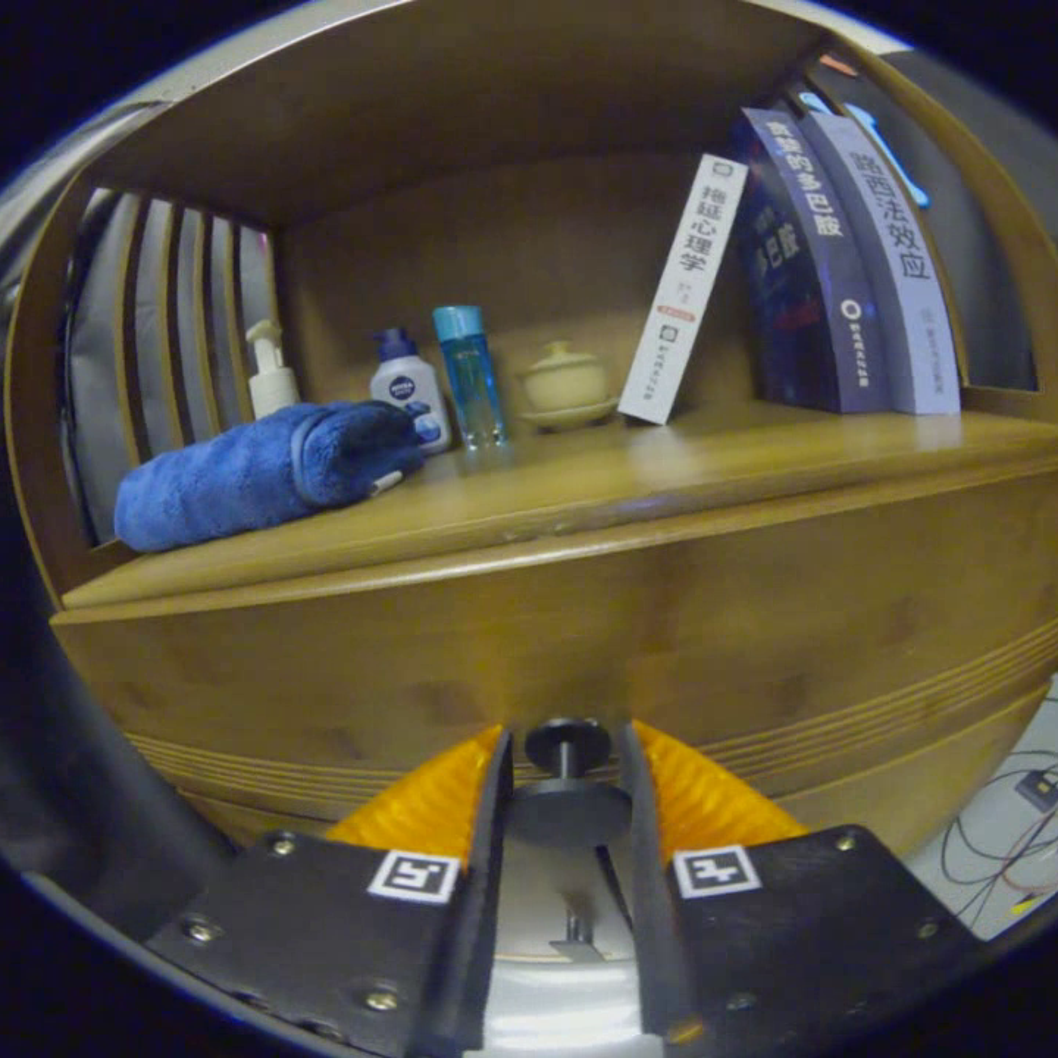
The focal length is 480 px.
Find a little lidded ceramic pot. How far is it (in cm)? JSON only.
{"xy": [565, 385], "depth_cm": 34.8}
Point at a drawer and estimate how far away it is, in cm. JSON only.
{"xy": [650, 632], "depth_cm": 12.8}
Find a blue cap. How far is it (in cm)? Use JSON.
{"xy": [396, 344], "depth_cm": 36.8}
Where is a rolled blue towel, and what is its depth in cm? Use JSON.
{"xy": [260, 473], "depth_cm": 18.8}
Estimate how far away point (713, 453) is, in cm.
17.6
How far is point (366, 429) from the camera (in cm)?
23.1
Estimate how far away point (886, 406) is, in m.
0.226
